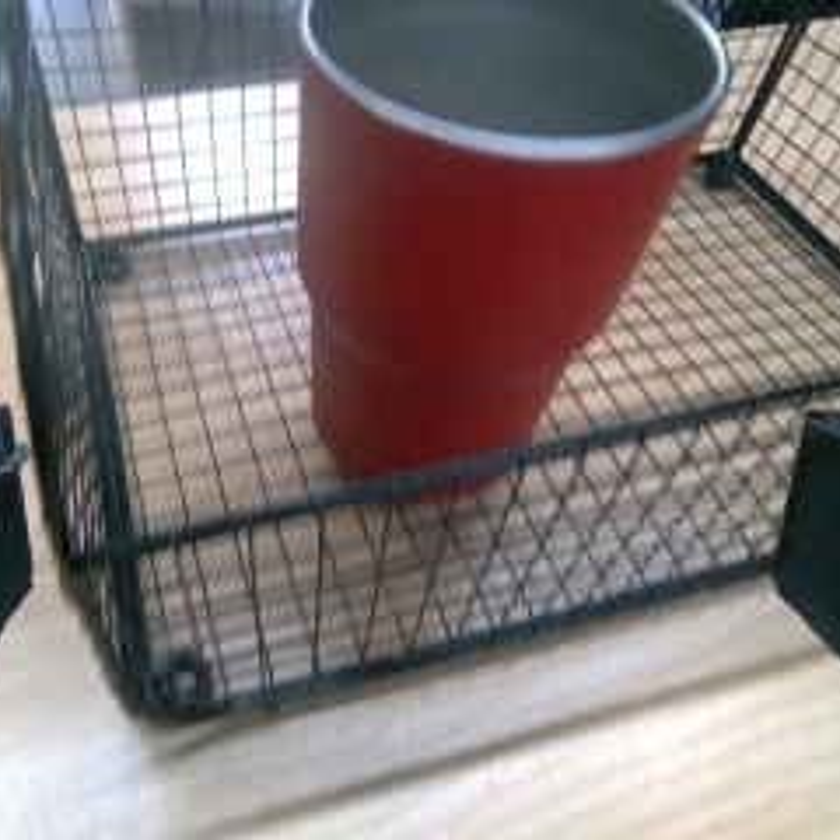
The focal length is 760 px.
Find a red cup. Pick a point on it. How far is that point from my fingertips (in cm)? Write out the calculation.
Where the fingertips would meet: pixel (390, 434), depth ~ 11.2 cm
Red cup: pixel (505, 113), depth ~ 20.1 cm
Ahead = object depth - fingertip depth = 20.1 - 11.2 = 8.9 cm
Right of the fingertips ~ 3.9 cm
Down from the fingertips ~ -8.4 cm
Total distance = sqrt(ahead**2 + right**2 + down**2) = sqrt(8.9**2 + 3.9**2 + (-8.4)**2) = 12.8 cm
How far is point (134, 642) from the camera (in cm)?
20.9
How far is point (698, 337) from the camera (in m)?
0.302
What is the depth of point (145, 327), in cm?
29.4
